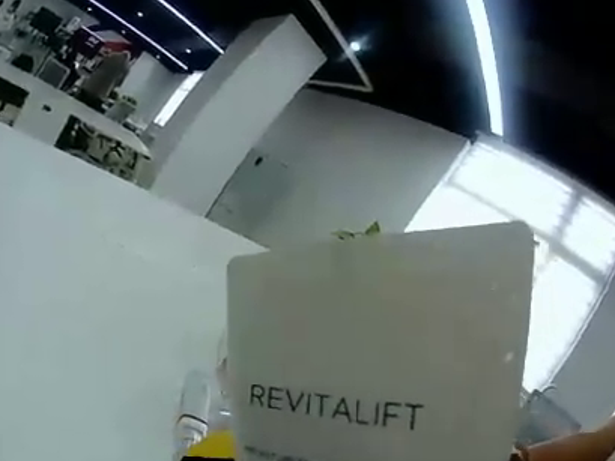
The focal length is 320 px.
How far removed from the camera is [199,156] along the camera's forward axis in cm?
273.6

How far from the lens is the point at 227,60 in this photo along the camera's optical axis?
2.677 m

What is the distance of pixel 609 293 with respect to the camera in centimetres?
166.6

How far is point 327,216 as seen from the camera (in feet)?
10.337

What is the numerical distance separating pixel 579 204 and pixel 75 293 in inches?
125.53

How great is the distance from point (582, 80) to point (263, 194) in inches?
130.20

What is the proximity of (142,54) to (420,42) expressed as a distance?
525.6cm

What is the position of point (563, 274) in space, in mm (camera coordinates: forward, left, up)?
(1941, -2050, -268)

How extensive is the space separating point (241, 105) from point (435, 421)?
9.919 ft

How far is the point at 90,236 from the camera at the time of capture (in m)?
0.486

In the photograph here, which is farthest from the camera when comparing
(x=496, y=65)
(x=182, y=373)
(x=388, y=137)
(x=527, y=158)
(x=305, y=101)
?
(x=305, y=101)

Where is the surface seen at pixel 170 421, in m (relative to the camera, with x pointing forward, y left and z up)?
(0.251, 0.142, -0.179)

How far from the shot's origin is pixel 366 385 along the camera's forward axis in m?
0.048

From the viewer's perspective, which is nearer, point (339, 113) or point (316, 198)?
point (316, 198)

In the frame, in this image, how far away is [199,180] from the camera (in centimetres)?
285.9

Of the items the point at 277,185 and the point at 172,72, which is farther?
the point at 172,72

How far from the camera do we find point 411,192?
2.818 m

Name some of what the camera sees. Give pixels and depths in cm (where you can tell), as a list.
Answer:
- white table [32,280]
- small clear bottle [194,407]
- white REVITALIFT tube [378,400]: 4.6 cm
